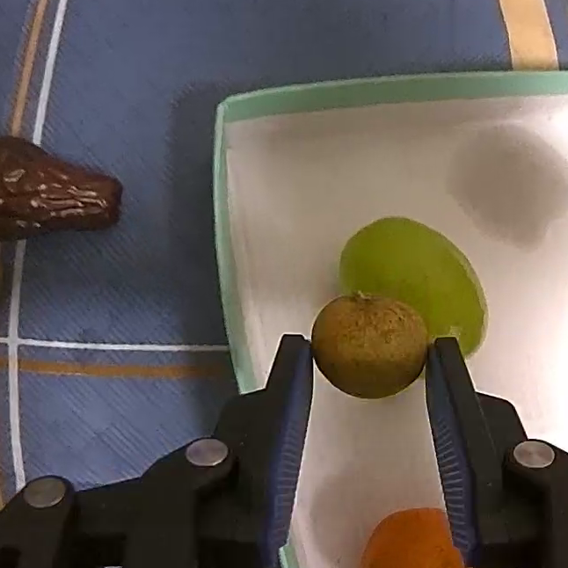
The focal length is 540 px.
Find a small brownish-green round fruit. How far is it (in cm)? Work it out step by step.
Pixel: (369, 345)
Endpoints: (355, 396), (380, 296)
Size in the image = √((380 - 355)² + (396 - 296)²) = 103 px
Actual size ≈ 2.3 cm
Distance = focal length × actual size / size in the image = 540 × 2.3 / 103 = 12.1 cm
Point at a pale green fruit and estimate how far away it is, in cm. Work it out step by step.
Pixel: (425, 270)
Endpoints: (348, 239), (487, 312)
Size in the image = √((487 - 348)² + (312 - 239)²) = 157 px
Actual size ≈ 4.5 cm
Distance = focal length × actual size / size in the image = 540 × 4.5 / 157 = 15.5 cm
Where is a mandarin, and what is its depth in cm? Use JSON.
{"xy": [417, 564], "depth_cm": 12.1}
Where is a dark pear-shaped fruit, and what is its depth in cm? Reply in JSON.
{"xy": [36, 191], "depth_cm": 13.7}
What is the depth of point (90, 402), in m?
0.143
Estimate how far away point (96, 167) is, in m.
0.167
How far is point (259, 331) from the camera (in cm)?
16.0
